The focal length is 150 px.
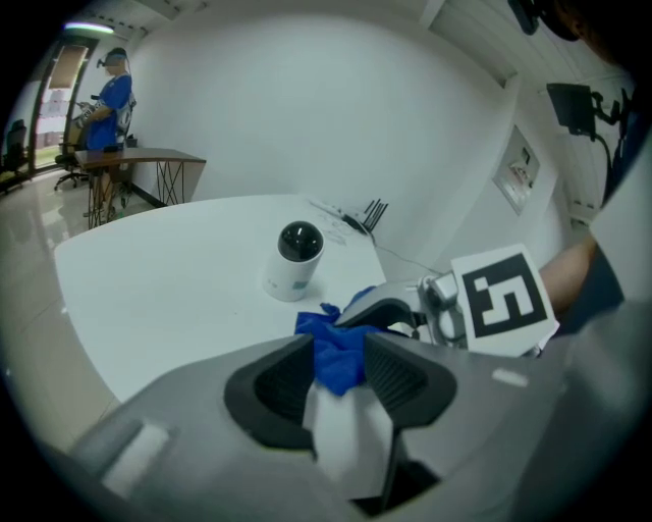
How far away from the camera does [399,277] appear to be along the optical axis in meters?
1.131

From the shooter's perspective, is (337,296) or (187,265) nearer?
(187,265)

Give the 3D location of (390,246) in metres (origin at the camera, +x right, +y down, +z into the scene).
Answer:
(0.431, -0.092, 1.078)

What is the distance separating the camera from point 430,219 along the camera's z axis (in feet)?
3.156

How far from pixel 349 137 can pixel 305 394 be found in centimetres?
118.7

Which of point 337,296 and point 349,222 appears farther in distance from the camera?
point 349,222

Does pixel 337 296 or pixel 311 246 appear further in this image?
pixel 337 296

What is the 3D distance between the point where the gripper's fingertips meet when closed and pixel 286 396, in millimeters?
59

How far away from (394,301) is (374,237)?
38.55 inches

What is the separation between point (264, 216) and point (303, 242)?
324mm

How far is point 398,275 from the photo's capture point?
1127 mm

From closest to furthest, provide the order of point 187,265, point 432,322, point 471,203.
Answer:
1. point 432,322
2. point 187,265
3. point 471,203

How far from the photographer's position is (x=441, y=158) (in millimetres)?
791

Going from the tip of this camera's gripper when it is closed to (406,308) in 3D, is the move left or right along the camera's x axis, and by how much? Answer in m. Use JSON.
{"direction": "right", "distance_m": 0.069}

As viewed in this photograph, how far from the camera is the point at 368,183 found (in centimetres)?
95.6

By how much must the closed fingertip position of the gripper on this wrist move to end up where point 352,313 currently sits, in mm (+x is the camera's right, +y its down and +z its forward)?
(16, 7, 53)

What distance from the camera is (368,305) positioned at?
16.1 centimetres

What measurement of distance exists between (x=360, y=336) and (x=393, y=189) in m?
1.043

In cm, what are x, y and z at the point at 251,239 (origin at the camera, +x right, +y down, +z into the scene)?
(-17.6, -4.3, 31.3)

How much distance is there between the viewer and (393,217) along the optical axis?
3.311ft

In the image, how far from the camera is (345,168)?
942 mm

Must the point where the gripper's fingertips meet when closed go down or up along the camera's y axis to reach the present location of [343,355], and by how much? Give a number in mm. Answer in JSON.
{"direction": "down", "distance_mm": 39}

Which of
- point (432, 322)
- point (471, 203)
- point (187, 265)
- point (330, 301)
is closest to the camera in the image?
point (432, 322)

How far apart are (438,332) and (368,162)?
1.067 meters

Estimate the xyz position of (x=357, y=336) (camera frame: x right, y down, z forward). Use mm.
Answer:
(25, 78, 142)

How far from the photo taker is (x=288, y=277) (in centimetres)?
20.2
